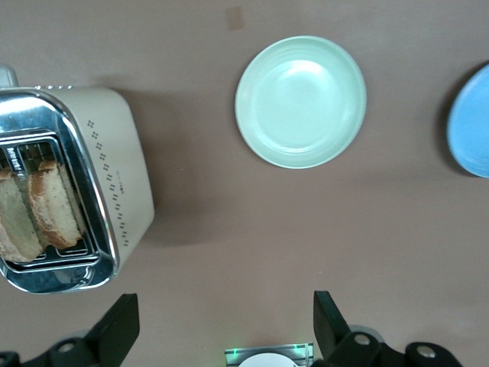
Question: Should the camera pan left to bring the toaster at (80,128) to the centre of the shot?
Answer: yes

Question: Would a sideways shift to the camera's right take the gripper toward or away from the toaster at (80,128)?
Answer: away from

